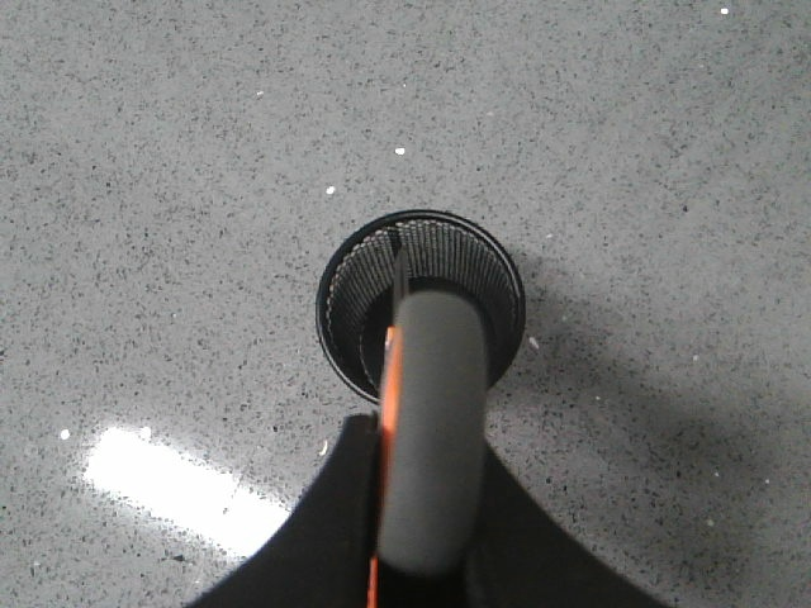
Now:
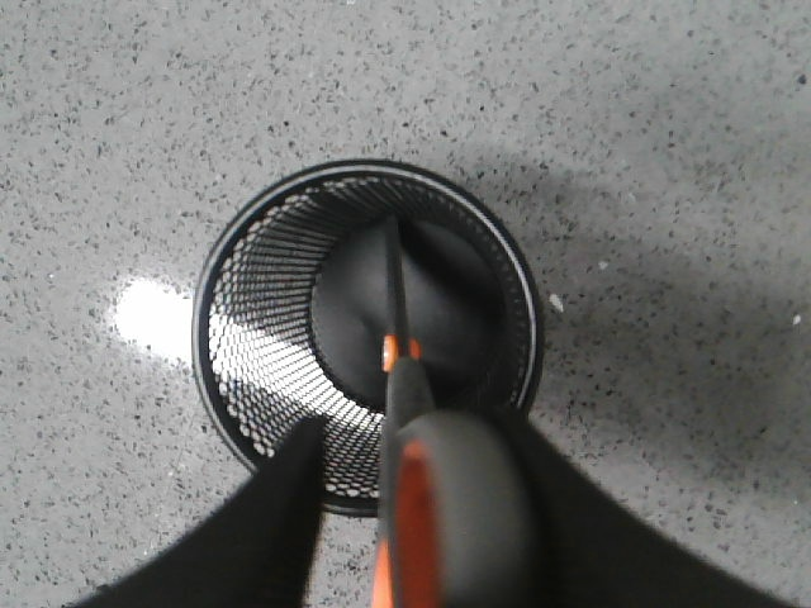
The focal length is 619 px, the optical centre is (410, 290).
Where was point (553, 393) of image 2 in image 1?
[532, 405]
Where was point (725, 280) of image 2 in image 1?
[646, 331]
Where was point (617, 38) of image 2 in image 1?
[569, 179]
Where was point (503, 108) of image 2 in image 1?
[497, 217]
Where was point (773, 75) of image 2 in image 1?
[667, 204]
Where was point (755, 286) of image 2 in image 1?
[666, 335]
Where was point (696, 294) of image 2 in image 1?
[627, 339]
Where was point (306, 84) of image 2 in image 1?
[367, 197]
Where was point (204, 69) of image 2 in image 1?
[299, 185]
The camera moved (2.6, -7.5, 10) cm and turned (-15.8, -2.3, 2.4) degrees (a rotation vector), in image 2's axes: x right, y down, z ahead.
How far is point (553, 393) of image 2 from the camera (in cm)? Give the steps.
Match in image 1: (532, 405)
Lens distortion: small
Without the rotation = (532, 405) rotated by (15.8, 2.3, -2.4) degrees = (558, 227)
Shift in y = 227 − 393 = -166 px
Pixels from centre = 227 − 290 = -63 px
Depth = (focal length × move down − pixels from centre × move ahead) / shift = (619 × (-7.5) − (-63) × 10) / (-166) = (-4642.5 − (-630)) / (-166) = -4012.5 / (-166) = 24.2 cm
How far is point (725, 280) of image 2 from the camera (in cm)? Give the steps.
Match in image 1: (646, 331)
Lens distortion: small
Without the rotation = (646, 331) rotated by (15.8, 2.3, -2.4) degrees = (679, 147)
Shift in y = 147 − 280 = -133 px
Pixels from centre = 147 − 290 = -143 px
Depth = (focal length × move down − pixels from centre × move ahead) / shift = (619 × (-7.5) − (-143) × 10) / (-133) = (-4642.5 − (-1430)) / (-133) = -3212.5 / (-133) = 24.2 cm
